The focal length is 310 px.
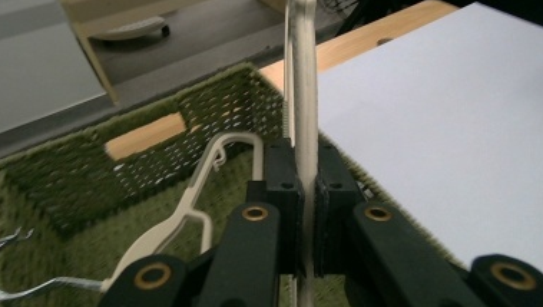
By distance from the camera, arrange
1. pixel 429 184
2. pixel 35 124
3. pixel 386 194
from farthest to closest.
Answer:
pixel 35 124 > pixel 429 184 > pixel 386 194

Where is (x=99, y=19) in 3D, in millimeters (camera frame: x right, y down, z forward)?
(-694, -541, 1224)

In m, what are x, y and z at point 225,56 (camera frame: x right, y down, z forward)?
(-0.248, -0.524, 1.667)

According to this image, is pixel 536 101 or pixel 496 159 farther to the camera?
pixel 536 101

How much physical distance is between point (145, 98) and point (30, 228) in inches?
50.79

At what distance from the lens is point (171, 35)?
1.834 meters

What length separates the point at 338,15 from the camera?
6.256 feet

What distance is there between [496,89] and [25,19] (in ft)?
4.545

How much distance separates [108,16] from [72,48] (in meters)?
0.191

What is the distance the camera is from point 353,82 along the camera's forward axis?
0.510 metres

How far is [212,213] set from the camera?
353mm

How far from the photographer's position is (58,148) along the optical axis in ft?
0.915

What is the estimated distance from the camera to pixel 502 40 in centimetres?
57.8

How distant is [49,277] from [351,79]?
1.542 ft

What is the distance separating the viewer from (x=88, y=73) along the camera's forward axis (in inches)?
50.38

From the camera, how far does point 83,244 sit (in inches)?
13.18

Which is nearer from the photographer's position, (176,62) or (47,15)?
(47,15)

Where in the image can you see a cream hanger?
(304,82)
